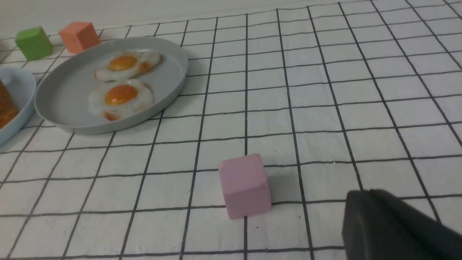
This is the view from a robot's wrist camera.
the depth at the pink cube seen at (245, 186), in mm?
about 241 mm
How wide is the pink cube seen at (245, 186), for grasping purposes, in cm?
about 3.4 cm
